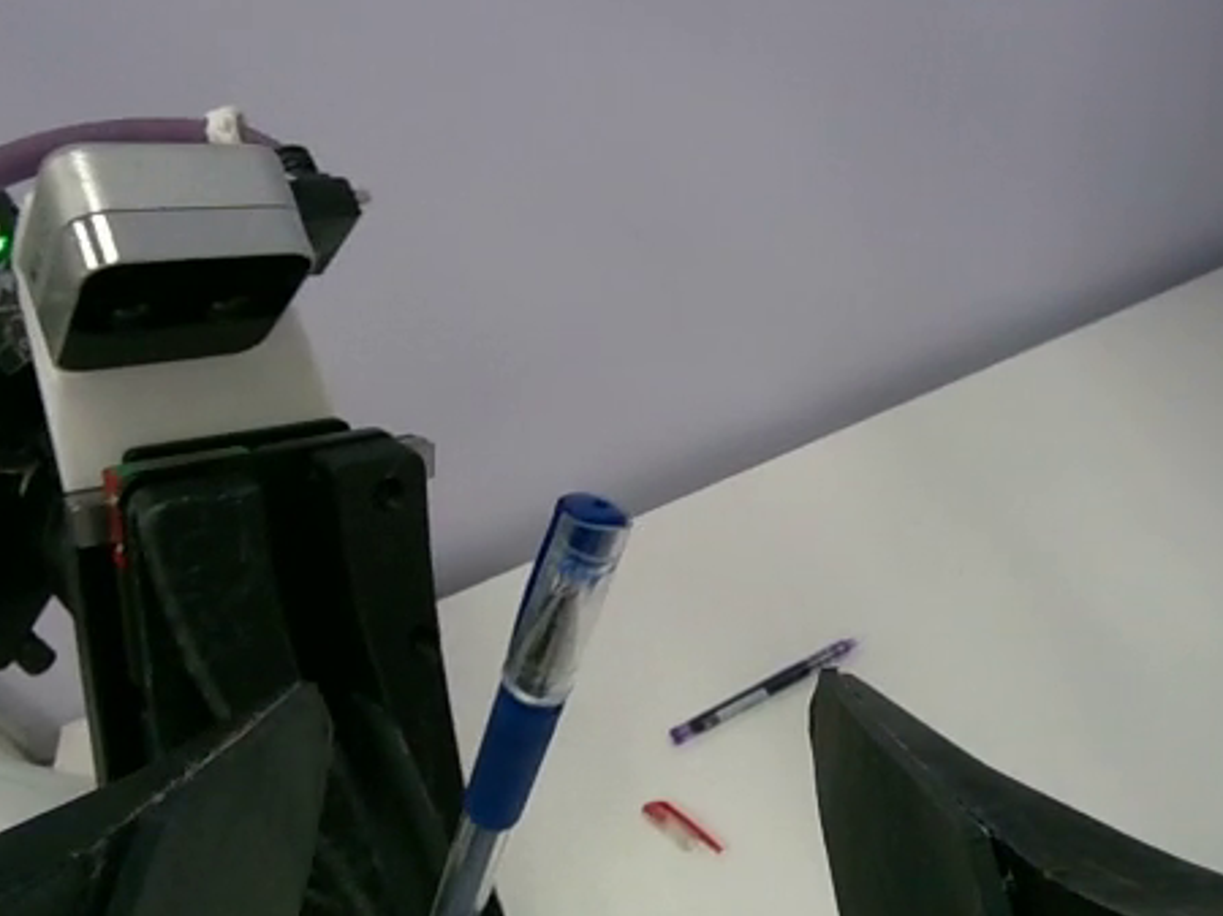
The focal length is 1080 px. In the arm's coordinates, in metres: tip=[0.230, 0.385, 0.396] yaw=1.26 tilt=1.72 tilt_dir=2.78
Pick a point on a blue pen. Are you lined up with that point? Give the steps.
Blue pen: at (585, 536)
Where the gripper would land, going straight down: below the image
Error right in the image ≈ 0.009 m
Error up in the image ≈ 0.007 m
Image right, in the arm's axes = (cos(yaw), sin(yaw)) = (cos(1.26), sin(1.26)) = (0.306, 0.952)
Image up, in the arm's axes = (-sin(yaw), cos(yaw)) = (-0.952, 0.306)
Move = error right · image right + error up · image up = 0.009 · (0.306, 0.952) + 0.007 · (-0.952, 0.306) = (-0.004, 0.011) m
New position = tip + move = (0.230, 0.385) + (-0.004, 0.011) = (0.226, 0.396) m
Length of the move = √((-0.004)² + 0.011²) = 0.012 m
Lined up (within 0.02 m)? 0.012 < 0.02, so yes
